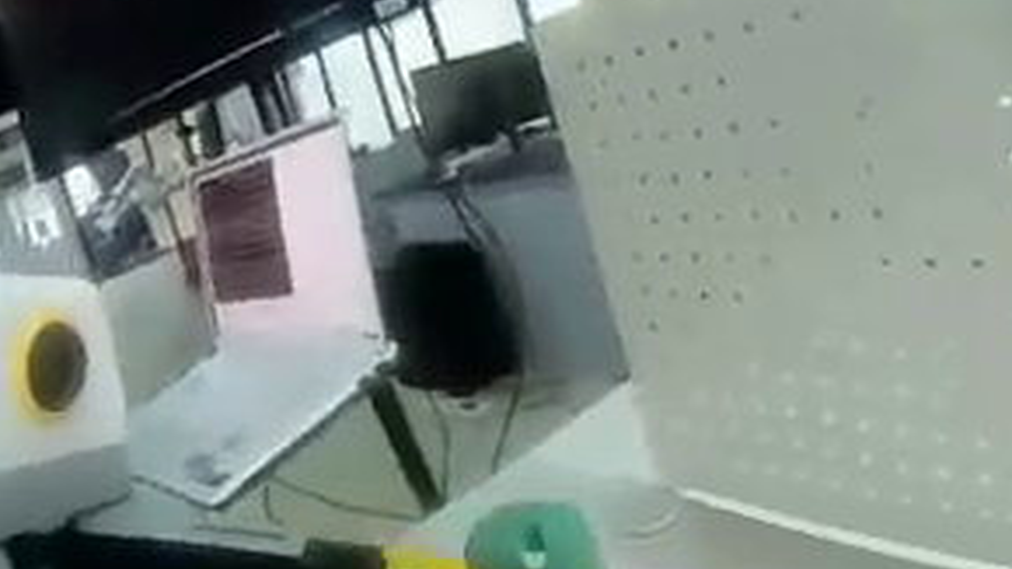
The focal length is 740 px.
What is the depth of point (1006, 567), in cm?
34.3
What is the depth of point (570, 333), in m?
2.804
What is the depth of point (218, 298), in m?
0.884
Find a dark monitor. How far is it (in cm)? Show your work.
Location: (479, 99)
Opposite edges: (468, 56), (492, 140)
Apparent size = √((492 − 468)² + (140 − 56)²) = 87 px
Physical size ≈ 38.3 cm
Depth = focal length × physical size ÷ apparent size = 740 × 38.3 ÷ 87 = 325.8 cm
